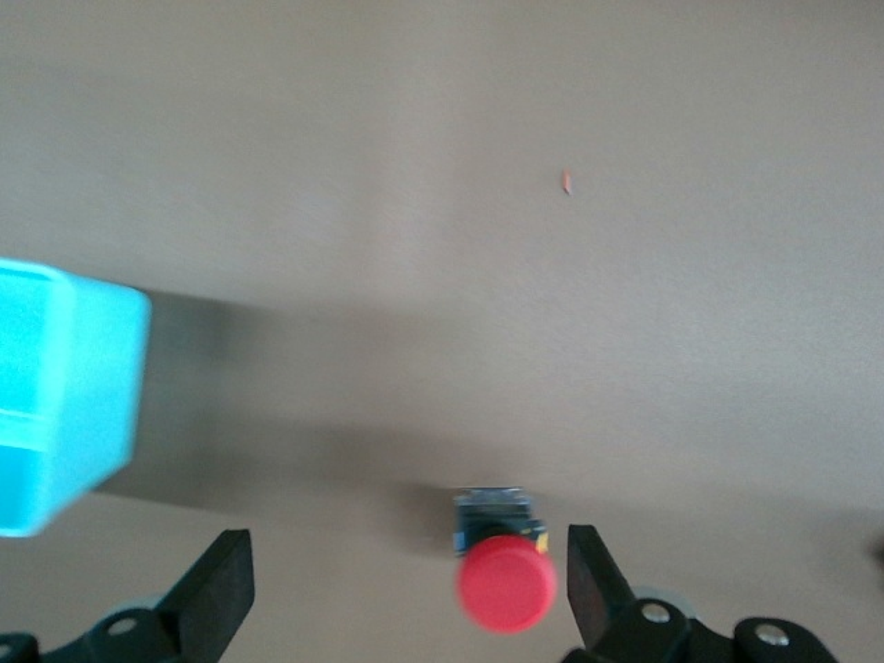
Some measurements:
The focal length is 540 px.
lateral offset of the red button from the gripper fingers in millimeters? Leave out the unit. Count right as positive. +33
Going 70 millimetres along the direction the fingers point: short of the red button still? no
